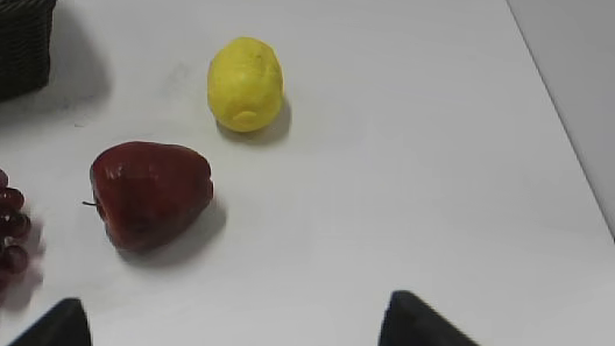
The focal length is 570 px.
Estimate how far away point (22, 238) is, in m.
0.404
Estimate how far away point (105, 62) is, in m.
0.517
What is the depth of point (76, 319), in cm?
10.7
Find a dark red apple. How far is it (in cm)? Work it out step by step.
Pixel: (150, 193)
Endpoints: (134, 141), (174, 238)
Apparent size = √((174 - 134)² + (238 - 141)²) = 105 px
True size ≈ 6.9 cm
Depth = focal length · true size / apparent size = 570 · 6.9 / 105 = 37.5 cm
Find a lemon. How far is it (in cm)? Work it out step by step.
Pixel: (245, 85)
Endpoints: (245, 37), (245, 133)
Apparent size = 133 - 37 = 96 px
True size ≈ 7.5 cm
Depth = focal length · true size / apparent size = 570 · 7.5 / 96 = 44.5 cm
